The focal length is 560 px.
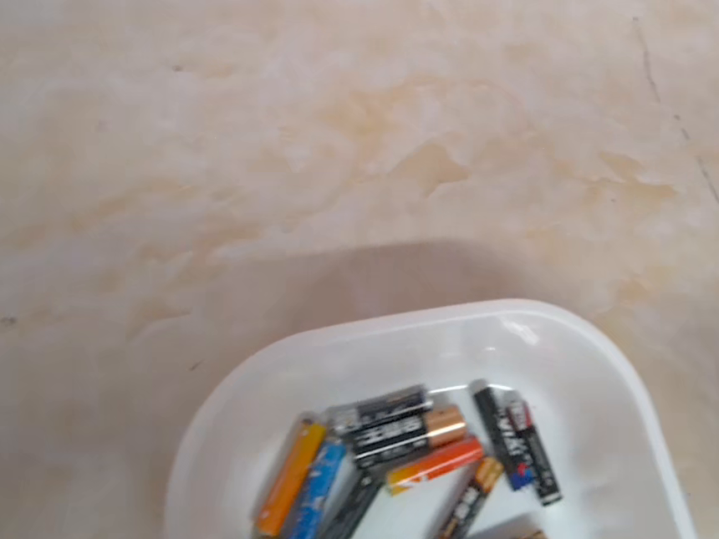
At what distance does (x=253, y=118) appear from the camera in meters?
0.307

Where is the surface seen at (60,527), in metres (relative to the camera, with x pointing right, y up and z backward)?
(-0.109, -0.091, -0.236)

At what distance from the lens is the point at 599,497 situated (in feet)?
0.752

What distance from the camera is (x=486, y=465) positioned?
0.781ft

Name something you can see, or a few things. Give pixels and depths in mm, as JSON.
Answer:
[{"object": "box", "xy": [640, 418], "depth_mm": 192}]

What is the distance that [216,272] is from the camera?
0.905ft

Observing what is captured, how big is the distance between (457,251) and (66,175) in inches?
7.47

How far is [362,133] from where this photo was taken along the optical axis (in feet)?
1.007

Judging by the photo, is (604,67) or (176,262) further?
(604,67)

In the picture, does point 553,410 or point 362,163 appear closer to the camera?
point 553,410

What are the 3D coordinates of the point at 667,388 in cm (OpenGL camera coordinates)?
(15.4, -5.6, -26.0)

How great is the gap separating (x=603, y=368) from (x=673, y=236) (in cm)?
13.0

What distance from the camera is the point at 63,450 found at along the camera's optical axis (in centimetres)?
24.7

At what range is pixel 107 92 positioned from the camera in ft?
1.015

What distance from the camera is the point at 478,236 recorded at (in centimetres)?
28.7

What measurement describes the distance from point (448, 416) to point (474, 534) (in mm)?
46

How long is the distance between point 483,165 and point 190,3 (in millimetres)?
187

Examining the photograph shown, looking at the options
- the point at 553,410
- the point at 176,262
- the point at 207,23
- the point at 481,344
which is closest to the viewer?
the point at 481,344
